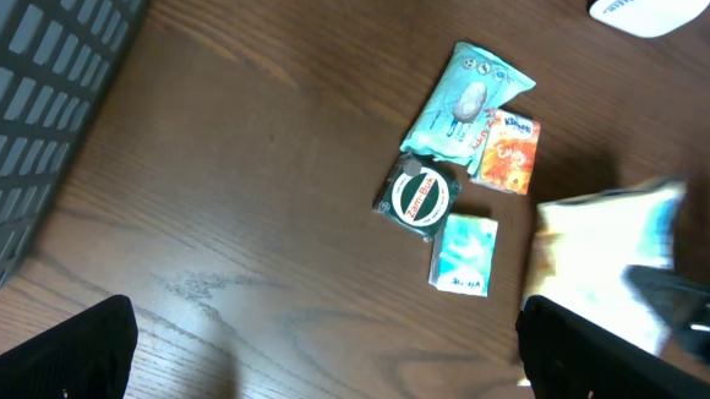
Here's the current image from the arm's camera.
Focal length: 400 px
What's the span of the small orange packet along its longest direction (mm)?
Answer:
72
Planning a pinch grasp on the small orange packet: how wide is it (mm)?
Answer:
49
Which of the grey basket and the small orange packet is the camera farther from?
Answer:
small orange packet
